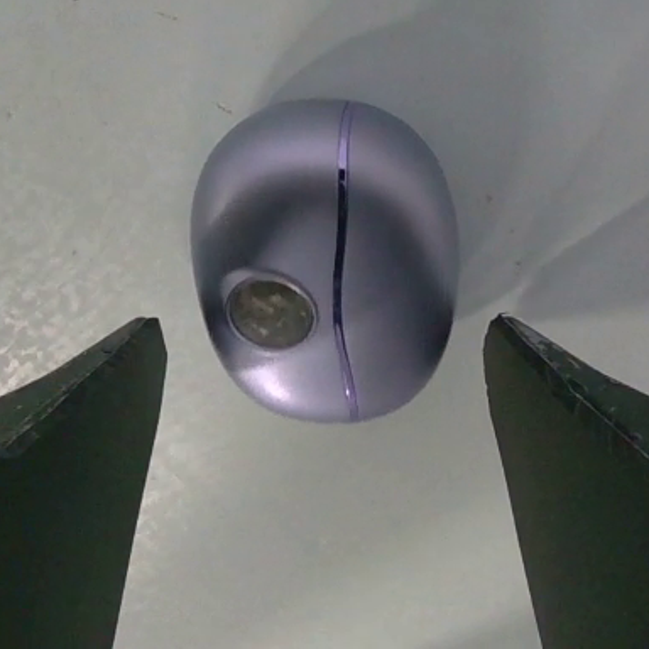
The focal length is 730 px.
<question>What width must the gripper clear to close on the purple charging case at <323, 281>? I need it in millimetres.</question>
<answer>47 millimetres.</answer>
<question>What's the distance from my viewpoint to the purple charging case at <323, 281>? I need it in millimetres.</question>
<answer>121 millimetres.</answer>
